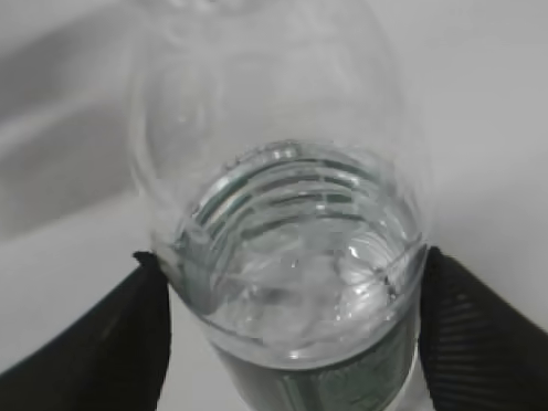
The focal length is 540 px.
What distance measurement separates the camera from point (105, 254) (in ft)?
0.775

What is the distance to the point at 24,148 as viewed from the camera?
283 mm

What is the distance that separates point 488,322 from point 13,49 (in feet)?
1.096

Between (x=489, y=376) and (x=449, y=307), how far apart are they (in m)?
0.018

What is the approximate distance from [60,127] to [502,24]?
243mm

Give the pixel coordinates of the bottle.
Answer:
(298,297)

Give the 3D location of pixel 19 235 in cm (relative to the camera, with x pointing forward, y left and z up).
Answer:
(24.9, 11.3, -1.3)

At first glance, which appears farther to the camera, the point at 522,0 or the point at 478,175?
the point at 522,0

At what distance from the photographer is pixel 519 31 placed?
0.928ft

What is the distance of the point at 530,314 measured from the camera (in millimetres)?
194

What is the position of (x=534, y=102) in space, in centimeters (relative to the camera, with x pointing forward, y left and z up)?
(25.3, -12.4, 4.9)

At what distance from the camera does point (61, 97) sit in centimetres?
30.3

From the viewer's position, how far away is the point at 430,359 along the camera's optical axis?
0.113 metres

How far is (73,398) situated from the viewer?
7.4cm

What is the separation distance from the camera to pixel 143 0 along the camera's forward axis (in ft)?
1.152

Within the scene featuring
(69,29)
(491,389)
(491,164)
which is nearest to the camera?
(491,389)

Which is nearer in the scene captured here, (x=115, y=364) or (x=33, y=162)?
(x=115, y=364)

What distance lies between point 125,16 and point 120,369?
297 millimetres
